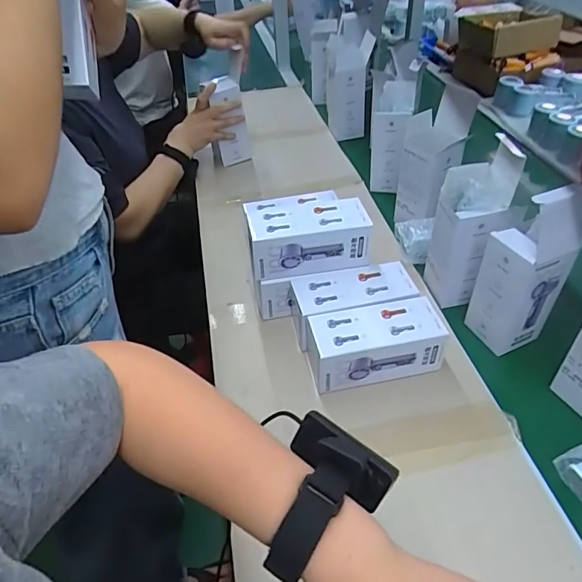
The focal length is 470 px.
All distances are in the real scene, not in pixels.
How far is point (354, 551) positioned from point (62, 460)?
0.156 m

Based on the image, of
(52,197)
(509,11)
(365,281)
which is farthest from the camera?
(509,11)

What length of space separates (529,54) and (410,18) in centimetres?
48.0

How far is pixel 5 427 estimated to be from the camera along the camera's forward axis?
20.5 cm

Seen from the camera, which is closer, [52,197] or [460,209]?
[52,197]

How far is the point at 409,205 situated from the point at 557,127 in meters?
0.457

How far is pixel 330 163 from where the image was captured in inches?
42.88

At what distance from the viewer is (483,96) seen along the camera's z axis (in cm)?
131.1

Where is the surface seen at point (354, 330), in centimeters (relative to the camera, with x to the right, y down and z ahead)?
(8.0, 4.9, 59.1)

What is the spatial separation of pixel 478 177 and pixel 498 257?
0.395 feet

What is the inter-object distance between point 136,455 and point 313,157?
927 millimetres

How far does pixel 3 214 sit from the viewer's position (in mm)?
299

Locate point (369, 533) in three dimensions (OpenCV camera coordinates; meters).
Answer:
(0.044, 0.135, 0.263)

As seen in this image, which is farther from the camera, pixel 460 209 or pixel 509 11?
pixel 509 11

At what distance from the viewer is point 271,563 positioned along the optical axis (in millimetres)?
260

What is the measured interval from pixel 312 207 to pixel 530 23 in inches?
42.16

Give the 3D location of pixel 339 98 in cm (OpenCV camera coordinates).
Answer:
(12.7, -50.3, 123.6)

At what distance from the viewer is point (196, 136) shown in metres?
1.013

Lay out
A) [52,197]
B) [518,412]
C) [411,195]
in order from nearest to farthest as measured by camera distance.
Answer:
[52,197]
[518,412]
[411,195]

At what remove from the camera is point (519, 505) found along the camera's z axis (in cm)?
49.6

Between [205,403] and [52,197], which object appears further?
[52,197]

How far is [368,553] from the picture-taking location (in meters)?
0.253

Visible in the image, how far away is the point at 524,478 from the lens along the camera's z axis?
1.673 feet
